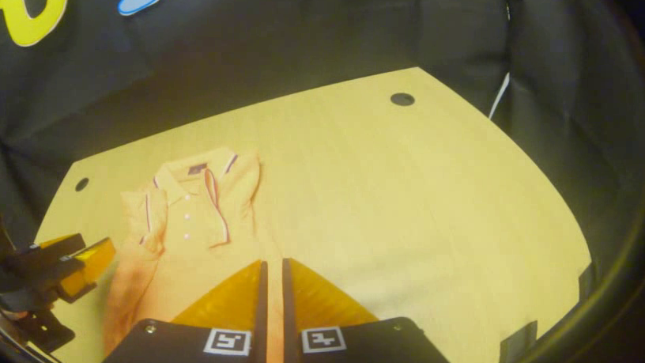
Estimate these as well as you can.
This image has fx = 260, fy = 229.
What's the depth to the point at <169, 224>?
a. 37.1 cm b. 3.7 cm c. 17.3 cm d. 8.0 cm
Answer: a. 37.1 cm
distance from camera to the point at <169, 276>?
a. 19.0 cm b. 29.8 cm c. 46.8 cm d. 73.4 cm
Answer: b. 29.8 cm
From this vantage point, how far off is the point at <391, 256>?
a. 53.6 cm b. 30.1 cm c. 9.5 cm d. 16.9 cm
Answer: b. 30.1 cm
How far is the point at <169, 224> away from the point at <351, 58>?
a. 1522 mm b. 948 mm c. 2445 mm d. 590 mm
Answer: d. 590 mm
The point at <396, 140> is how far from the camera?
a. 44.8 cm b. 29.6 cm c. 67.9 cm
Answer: a. 44.8 cm
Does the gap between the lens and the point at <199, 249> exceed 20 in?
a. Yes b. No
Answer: b. No
